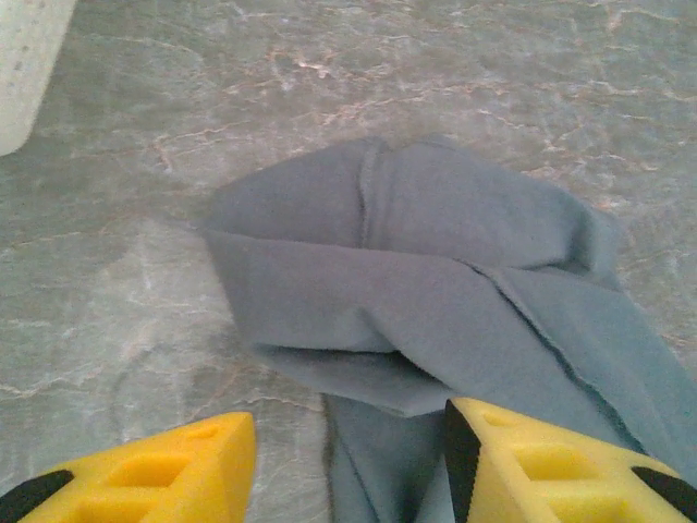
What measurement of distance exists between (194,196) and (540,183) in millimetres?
211

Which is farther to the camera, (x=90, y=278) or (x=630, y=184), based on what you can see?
(x=630, y=184)

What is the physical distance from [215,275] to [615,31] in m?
0.359

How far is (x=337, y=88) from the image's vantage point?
0.881 ft

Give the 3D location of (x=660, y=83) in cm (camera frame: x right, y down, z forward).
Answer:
(25.2, -14.2, 33.7)

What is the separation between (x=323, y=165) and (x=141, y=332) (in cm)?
13.6

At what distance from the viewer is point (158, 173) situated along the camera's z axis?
23.3cm

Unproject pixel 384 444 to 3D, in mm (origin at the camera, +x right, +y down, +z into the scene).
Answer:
(22, 94, 221)

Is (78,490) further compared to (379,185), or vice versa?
(379,185)

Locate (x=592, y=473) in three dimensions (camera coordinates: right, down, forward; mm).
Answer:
(36, 30, 61)

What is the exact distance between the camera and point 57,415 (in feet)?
0.662

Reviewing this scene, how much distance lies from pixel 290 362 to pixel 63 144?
168 mm

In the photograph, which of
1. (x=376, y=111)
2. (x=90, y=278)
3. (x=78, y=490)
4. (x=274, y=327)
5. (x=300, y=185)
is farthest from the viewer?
(x=376, y=111)

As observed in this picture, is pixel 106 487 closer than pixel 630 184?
Yes

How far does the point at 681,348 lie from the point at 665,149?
0.150 meters

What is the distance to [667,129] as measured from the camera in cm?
33.0

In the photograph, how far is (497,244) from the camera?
254 mm

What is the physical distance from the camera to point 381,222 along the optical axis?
25.0cm

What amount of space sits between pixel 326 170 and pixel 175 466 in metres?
0.204

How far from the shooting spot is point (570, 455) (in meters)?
0.065

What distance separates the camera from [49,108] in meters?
0.226

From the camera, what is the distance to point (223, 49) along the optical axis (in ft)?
0.838

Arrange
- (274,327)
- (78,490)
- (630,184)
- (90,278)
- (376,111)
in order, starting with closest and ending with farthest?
(78,490), (274,327), (90,278), (376,111), (630,184)
